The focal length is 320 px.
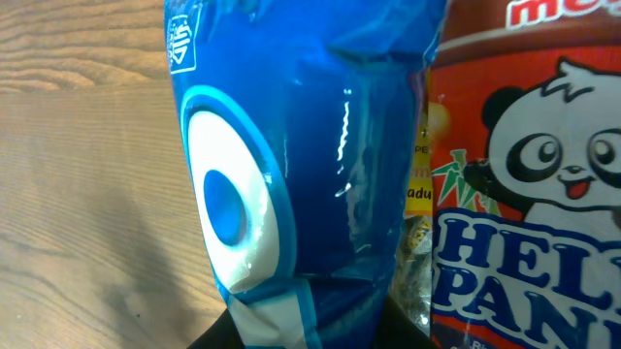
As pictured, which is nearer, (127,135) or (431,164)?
(431,164)

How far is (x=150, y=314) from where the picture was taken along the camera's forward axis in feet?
0.978

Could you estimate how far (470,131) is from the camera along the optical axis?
71mm

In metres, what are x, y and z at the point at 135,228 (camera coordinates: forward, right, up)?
(0.283, -0.156, -0.050)

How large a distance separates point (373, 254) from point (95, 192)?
1.065 feet

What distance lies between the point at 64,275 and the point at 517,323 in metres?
0.457

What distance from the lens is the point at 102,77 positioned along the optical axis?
26.5cm

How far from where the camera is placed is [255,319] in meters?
0.062

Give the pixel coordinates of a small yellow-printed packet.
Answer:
(418, 194)

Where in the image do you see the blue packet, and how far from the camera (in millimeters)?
(310,174), 58 millimeters

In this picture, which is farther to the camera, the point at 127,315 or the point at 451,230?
the point at 127,315

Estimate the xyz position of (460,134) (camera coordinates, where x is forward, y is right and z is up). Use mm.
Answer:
(72, 35, 9)

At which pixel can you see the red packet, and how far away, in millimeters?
[525,194], 63 millimeters

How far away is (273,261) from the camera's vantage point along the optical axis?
6.1cm

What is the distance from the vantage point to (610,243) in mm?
54

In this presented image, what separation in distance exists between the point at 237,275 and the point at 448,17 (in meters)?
0.074

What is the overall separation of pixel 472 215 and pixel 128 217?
0.964ft

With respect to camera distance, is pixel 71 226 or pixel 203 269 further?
pixel 71 226

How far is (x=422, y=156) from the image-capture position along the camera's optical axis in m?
0.082

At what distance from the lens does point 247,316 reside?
0.063m
